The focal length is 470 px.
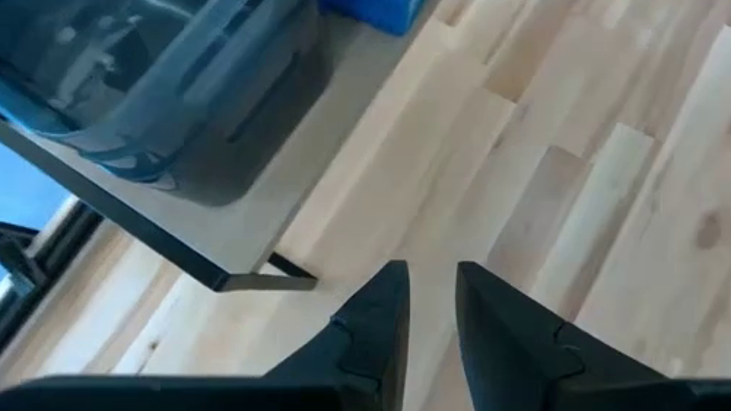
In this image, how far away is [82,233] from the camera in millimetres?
444

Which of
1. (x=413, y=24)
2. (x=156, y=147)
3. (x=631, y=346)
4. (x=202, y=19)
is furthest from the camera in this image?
(x=631, y=346)

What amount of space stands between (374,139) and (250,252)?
0.675 ft

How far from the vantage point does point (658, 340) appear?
368 mm

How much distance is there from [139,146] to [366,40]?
0.167 meters

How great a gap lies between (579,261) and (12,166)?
21.28 inches

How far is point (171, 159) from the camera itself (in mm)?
202

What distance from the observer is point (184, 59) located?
172 mm

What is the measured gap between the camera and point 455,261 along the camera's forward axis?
0.404 m

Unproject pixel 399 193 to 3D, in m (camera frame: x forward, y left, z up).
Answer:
(0.426, -0.031, 0.011)

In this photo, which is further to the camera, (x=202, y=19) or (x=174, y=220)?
(x=174, y=220)

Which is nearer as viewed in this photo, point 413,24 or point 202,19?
point 202,19

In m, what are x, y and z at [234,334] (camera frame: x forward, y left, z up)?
(0.408, 0.110, -0.109)

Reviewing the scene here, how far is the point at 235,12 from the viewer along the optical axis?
0.591 ft

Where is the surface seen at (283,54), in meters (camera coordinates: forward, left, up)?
(0.224, 0.038, 0.071)

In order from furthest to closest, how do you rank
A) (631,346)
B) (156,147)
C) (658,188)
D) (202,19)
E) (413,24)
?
(658,188) > (631,346) > (413,24) > (156,147) > (202,19)

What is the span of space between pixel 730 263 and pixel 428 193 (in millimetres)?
264

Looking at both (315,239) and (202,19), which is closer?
(202,19)

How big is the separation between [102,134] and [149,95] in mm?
20

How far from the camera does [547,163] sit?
418 millimetres

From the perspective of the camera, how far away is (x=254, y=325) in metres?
0.408

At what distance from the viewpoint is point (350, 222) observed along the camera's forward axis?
0.424 metres
